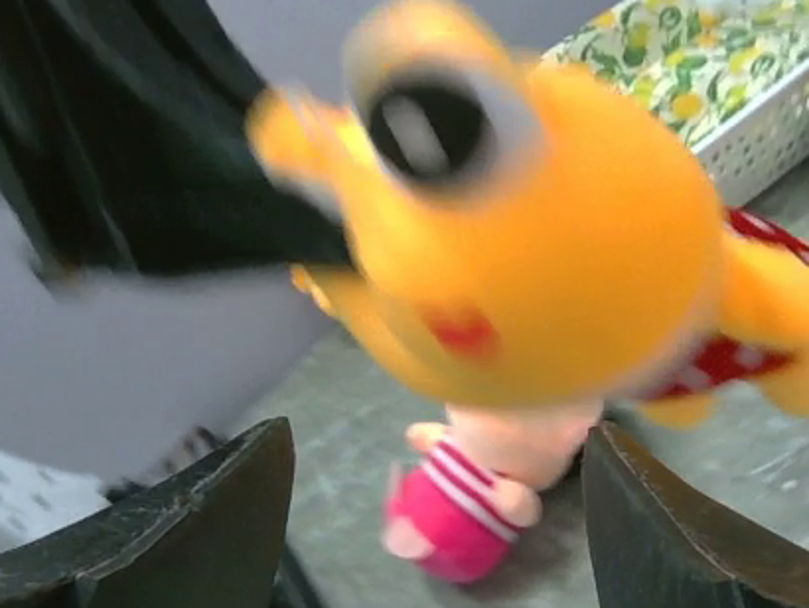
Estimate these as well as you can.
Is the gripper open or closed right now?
It's open.
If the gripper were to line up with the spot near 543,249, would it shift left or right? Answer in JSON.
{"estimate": "right"}
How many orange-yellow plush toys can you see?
There is one orange-yellow plush toy.
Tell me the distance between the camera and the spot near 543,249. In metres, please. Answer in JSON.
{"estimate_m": 0.169}
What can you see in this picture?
I can see an orange-yellow plush toy with big eyes, a toy in a pink and white striped outfit, some dark fabric, a white basket with a floral lining, and the gripper's two dark fingers.
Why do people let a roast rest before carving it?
Resting lets the juices settle back through the meat, so less runs out when it is cut.
